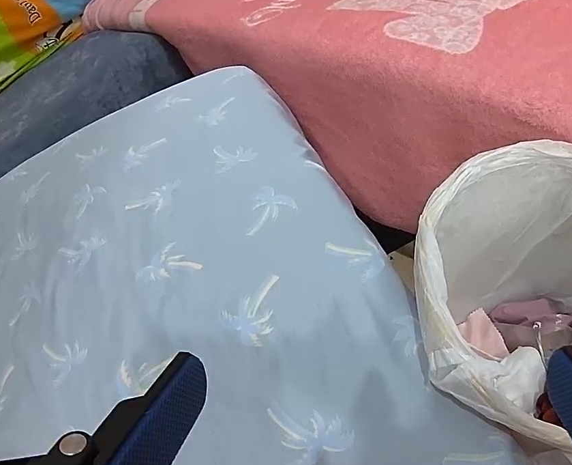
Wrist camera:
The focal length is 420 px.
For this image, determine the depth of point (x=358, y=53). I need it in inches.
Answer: 16.1 inches
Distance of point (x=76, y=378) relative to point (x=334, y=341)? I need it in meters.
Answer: 0.197 meters
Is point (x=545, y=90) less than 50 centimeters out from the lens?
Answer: Yes
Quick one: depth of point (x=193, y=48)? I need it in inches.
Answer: 25.7 inches
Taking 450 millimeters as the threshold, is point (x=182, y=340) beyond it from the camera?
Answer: No
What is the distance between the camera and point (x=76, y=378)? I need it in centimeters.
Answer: 27.5 centimeters
